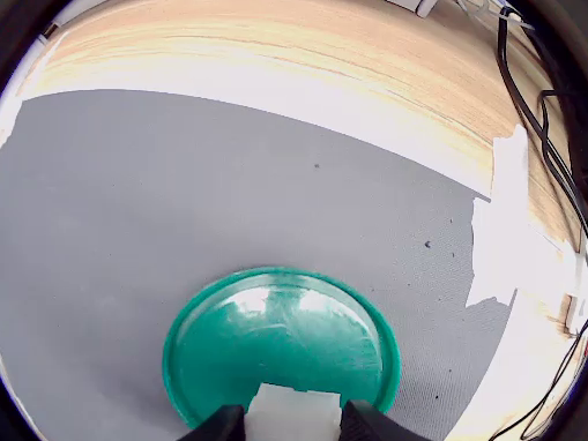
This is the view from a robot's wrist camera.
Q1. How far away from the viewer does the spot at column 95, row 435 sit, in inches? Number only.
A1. 4.0

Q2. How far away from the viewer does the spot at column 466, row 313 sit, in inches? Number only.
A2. 4.2

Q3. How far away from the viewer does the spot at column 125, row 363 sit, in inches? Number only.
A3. 4.1

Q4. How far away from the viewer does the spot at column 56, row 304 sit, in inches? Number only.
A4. 4.2

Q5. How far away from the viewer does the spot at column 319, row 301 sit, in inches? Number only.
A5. 4.1

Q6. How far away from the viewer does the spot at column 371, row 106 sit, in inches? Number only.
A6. 4.5

